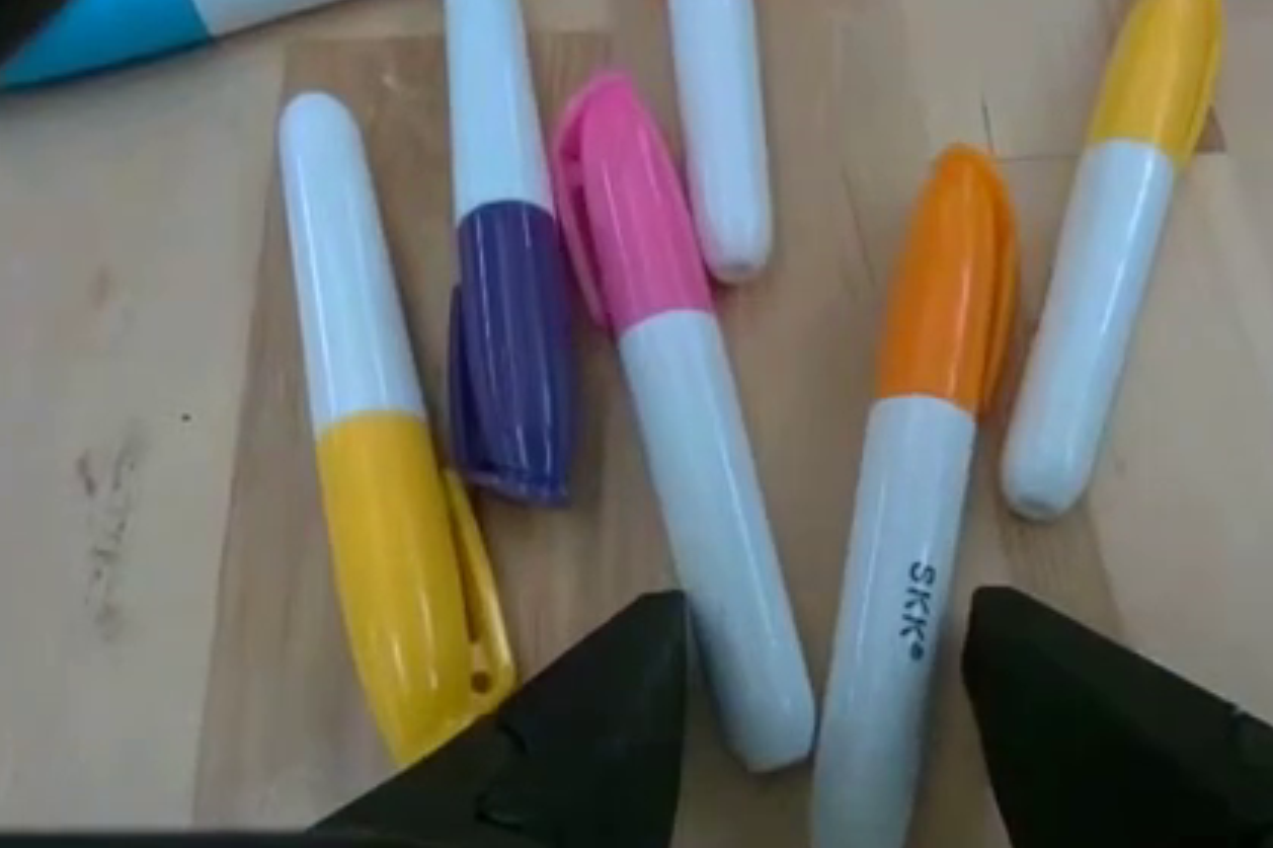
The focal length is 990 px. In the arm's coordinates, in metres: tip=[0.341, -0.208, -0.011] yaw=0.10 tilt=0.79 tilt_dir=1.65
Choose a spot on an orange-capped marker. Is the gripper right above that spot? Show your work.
Orange-capped marker: pixel (900, 521)
Going straight down, the gripper lands at: (838, 640)
Gap right in the picture ≈ 0.006 m
Gap up in the picture ≈ 0.010 m
Picture right, in the arm's axes = (cos(yaw), sin(yaw)) = (cos(0.10), sin(0.10)) = (0.995, 0.100)
Picture up, in the arm's axes = (-sin(yaw), cos(yaw)) = (-0.100, 0.995)
Move = gap right * picture right + gap up * picture up = 0.006 * (0.995, 0.100) + 0.010 * (-0.100, 0.995) = (0.005, 0.011) m
Goal = tip + move = (0.341, -0.208) + (0.005, 0.011) = (0.346, -0.197) m
Distance to move = sqrt(0.005^2 + 0.011^2) = 0.012 m
Lined up (within 0.02 m)? 0.012 < 0.02, so yes
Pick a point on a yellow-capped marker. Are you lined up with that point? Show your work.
Yellow-capped marker: pixel (387, 490)
Going straight down, the gripper lands at: (838, 640)
Gap right in the picture ≈ -0.048 m
Gap up in the picture ≈ 0.013 m
Picture right, in the arm's axes = (cos(yaw), sin(yaw)) = (cos(0.10), sin(0.10)) = (0.995, 0.100)
Picture up, in the arm's axes = (-sin(yaw), cos(yaw)) = (-0.100, 0.995)
Move = gap right * picture right + gap up * picture up = -0.048 * (0.995, 0.100) + 0.013 * (-0.100, 0.995) = (-0.049, 0.008) m
Goal = tip + move = (0.341, -0.208) + (-0.049, 0.008) = (0.292, -0.200) m
Distance to move = sqrt((-0.049)^2 + 0.008^2) = 0.050 m
Lined up (within 0.02 m)? 0.050 >= 0.02, so no
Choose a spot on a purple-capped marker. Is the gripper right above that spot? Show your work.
Purple-capped marker: pixel (499, 308)
Going straight down, the gripper lands at: (838, 640)
Gap right in the picture ≈ -0.039 m
Gap up in the picture ≈ 0.035 m
Picture right, in the arm's axes = (cos(yaw), sin(yaw)) = (cos(0.10), sin(0.10)) = (0.995, 0.100)
Picture up, in the arm's axes = (-sin(yaw), cos(yaw)) = (-0.100, 0.995)
Move = gap right * picture right + gap up * picture up = -0.039 * (0.995, 0.100) + 0.035 * (-0.100, 0.995) = (-0.042, 0.031) m
Goal = tip + move = (0.341, -0.208) + (-0.042, 0.031) = (0.299, -0.177) m
Distance to move = sqrt((-0.042)^2 + 0.031^2) = 0.052 m
Lined up (within 0.02 m)? 0.052 >= 0.02, so no
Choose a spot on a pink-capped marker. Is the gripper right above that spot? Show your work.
Pink-capped marker: pixel (679, 433)
Going straight down, the gripper lands at: (838, 640)
Gap right in the picture ≈ -0.018 m
Gap up in the picture ≈ 0.021 m
Picture right, in the arm's axes = (cos(yaw), sin(yaw)) = (cos(0.10), sin(0.10)) = (0.995, 0.100)
Picture up, in the arm's axes = (-sin(yaw), cos(yaw)) = (-0.100, 0.995)
Move = gap right * picture right + gap up * picture up = -0.018 * (0.995, 0.100) + 0.021 * (-0.100, 0.995) = (-0.020, 0.019) m
Goal = tip + move = (0.341, -0.208) + (-0.020, 0.019) = (0.321, -0.189) m
Distance to move = sqrt((-0.020)^2 + 0.019^2) = 0.028 m
Lined up (within 0.02 m)? 0.028 >= 0.02, so no
